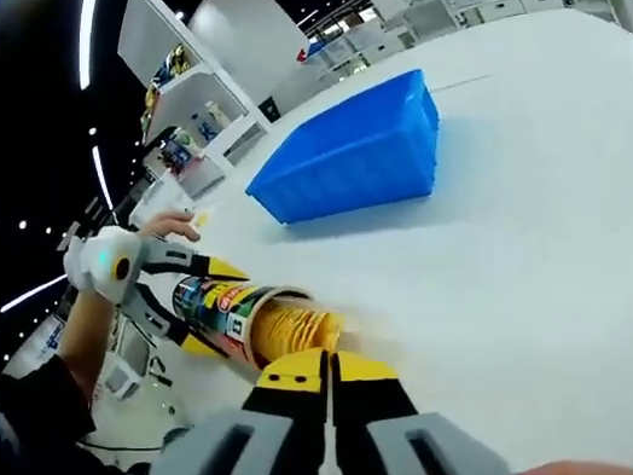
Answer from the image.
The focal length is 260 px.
Please verify whether the lens is less than 0.41m from the blue plastic box @ (350, 154).
Answer:
yes
Please tell me the depth of the point at (471, 388) as seen from the camera. In metres, please. Roughly is fine. Digits only.
Answer:
0.10
please estimate depth for the point at (259, 248)
In metres, please. Roughly is fine. Digits only.
Answer:
0.37
What is the depth value of the point at (407, 342)? In metres, please. Roughly is fine. Digits only.
Answer:
0.14
I want the one farther from the camera, the point at (155, 196) or the point at (377, 243).
Answer:
point at (155, 196)
Let me know whether the point at (419, 215) is farther from the camera than 0.16m.
Answer:
yes
Camera distance of the point at (400, 185)? In metres, please. Roughly is fine. Digits only.
Answer:
0.22
Quick check: how far is the blue plastic box @ (350, 154) from the point at (419, 215)? In metres, please. Roughly is fine. Digits only.
Answer:
0.08
